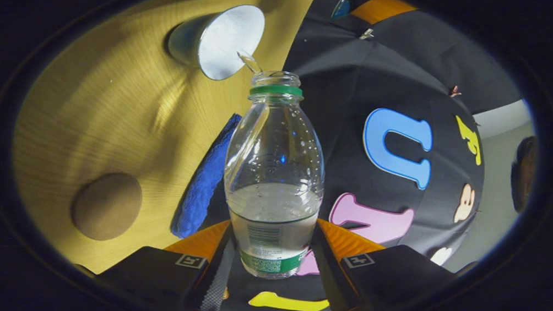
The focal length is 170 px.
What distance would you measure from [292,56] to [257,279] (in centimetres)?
95.1

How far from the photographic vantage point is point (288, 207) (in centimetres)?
9.7

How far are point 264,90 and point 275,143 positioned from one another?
0.04 meters

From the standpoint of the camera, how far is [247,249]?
10.9cm

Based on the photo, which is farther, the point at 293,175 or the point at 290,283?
the point at 290,283

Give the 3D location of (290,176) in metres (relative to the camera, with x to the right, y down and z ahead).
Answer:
(0.008, 0.014, 0.096)

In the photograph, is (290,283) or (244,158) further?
(290,283)

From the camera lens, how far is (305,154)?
3.90 inches

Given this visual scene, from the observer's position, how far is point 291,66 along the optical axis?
58.8 centimetres

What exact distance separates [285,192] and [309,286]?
1.769ft

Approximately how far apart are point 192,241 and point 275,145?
0.09 metres

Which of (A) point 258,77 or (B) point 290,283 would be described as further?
(B) point 290,283

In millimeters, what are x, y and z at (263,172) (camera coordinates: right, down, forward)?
(-8, 11, 96)

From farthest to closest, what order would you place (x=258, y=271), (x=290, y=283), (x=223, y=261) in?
1. (x=290, y=283)
2. (x=258, y=271)
3. (x=223, y=261)

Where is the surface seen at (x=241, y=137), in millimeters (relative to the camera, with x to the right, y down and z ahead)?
(-22, -13, 102)

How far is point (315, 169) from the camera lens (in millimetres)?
103

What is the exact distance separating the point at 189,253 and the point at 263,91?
0.409 feet

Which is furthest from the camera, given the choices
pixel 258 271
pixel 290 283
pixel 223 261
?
pixel 290 283

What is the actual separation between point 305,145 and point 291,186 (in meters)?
0.03

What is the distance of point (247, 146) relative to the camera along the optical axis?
9.9 cm

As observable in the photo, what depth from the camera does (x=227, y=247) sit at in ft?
0.32

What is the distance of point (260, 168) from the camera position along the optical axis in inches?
3.77

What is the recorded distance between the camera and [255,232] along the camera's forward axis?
0.329 feet
